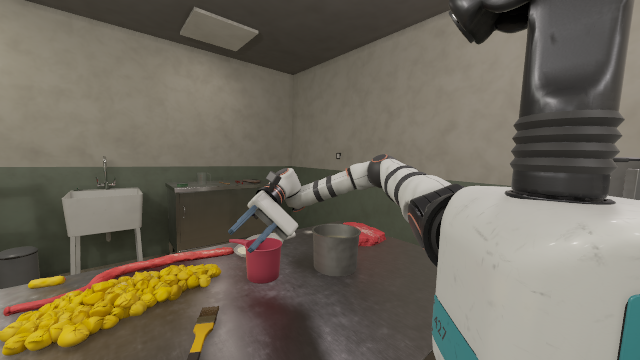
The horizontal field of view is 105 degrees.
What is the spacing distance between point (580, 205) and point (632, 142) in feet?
6.83

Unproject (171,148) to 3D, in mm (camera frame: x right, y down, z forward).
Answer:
(-1842, -391, 3053)

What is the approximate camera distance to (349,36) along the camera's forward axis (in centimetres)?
270.4

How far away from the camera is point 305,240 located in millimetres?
1292

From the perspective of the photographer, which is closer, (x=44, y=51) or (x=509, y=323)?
(x=509, y=323)

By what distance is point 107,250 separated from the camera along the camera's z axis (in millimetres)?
2748

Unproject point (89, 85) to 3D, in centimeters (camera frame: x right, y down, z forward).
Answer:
(-237.4, -97.3, 253.6)

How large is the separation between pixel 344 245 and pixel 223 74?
330.0 centimetres

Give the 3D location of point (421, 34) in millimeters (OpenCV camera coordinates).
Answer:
(980, -1405, 2378)

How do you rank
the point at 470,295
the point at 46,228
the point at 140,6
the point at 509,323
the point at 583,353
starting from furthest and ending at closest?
the point at 46,228 → the point at 140,6 → the point at 470,295 → the point at 509,323 → the point at 583,353

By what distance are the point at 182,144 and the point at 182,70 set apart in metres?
0.91

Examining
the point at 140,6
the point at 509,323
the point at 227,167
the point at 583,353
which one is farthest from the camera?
the point at 227,167

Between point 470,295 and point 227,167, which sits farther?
point 227,167

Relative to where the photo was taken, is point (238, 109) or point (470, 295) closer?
point (470, 295)

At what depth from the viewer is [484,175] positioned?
2019 millimetres

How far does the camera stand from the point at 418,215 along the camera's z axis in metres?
0.36

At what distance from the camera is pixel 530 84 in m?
0.21

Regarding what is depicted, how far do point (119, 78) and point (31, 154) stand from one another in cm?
108.0

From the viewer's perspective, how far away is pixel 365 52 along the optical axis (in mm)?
2904

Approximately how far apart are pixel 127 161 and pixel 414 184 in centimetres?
333.4

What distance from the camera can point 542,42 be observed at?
0.20 metres

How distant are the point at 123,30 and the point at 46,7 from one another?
0.56 metres

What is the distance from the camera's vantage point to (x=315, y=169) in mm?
3707
